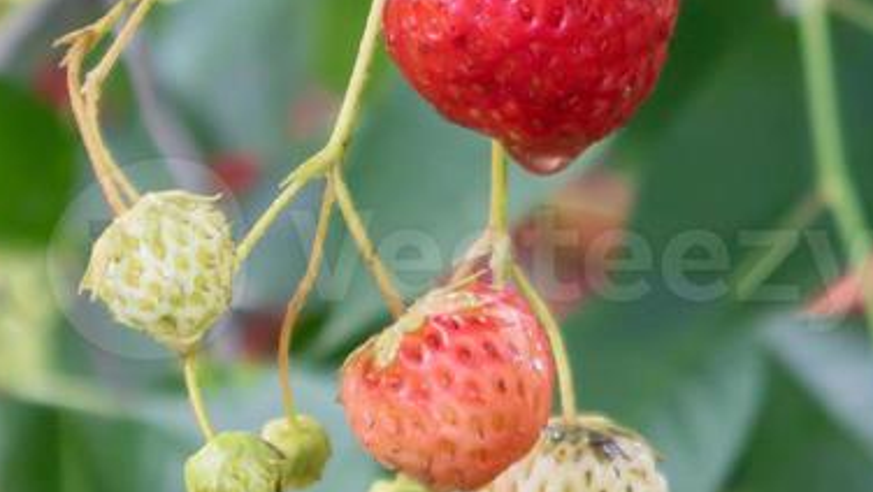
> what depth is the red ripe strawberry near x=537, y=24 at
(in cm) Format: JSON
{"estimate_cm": 34}
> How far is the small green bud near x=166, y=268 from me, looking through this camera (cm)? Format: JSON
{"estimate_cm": 33}
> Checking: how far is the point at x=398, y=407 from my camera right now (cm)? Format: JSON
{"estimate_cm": 34}
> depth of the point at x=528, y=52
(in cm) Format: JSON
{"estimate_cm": 34}
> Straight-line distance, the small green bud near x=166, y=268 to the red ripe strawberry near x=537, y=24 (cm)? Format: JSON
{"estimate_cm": 4}
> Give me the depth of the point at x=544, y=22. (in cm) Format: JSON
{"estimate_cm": 34}
